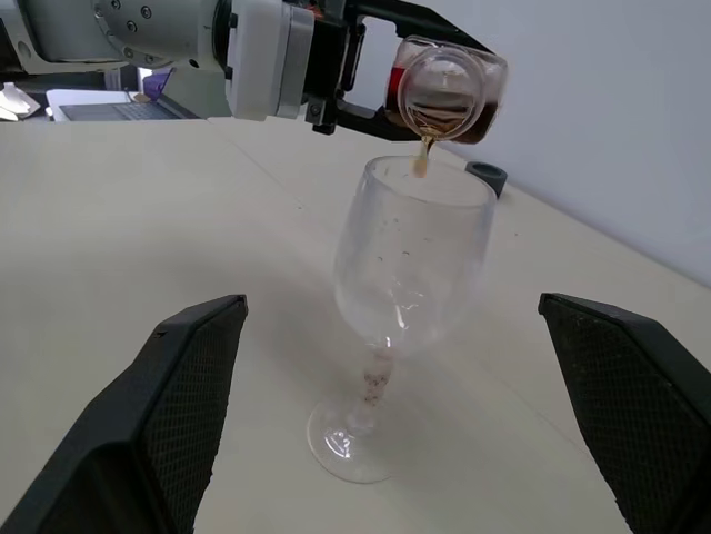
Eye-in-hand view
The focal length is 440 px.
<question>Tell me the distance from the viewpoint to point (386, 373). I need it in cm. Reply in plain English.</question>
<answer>The z-distance from the camera to point (386, 373) is 23.4 centimetres.</answer>
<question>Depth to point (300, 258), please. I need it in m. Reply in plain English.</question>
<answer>In this image, the depth of point (300, 258) is roughly 0.426 metres.</answer>
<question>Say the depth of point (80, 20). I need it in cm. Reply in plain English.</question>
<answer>Point (80, 20) has a depth from the camera of 23.0 centimetres.</answer>
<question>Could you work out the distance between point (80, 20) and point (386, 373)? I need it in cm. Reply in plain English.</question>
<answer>Point (386, 373) lies at a distance from point (80, 20) of about 24.9 centimetres.</answer>
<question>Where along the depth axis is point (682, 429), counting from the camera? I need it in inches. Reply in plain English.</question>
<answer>The z-distance from the camera to point (682, 429) is 2.4 inches.</answer>
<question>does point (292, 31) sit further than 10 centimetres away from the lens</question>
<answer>Yes</answer>
